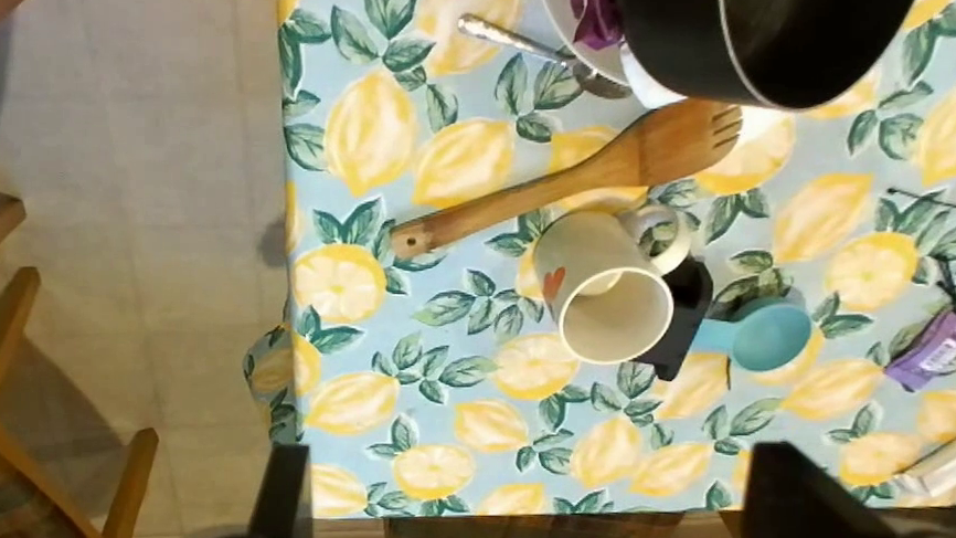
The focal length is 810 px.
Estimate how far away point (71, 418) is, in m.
1.688
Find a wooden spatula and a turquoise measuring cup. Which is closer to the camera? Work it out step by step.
Wooden spatula: pixel (595, 172), depth ~ 60.7 cm
Turquoise measuring cup: pixel (771, 336), depth ~ 70.3 cm
Comparison: 60.7 < 70.3
Closer: wooden spatula
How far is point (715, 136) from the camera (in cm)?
59.5
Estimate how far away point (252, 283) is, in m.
1.541
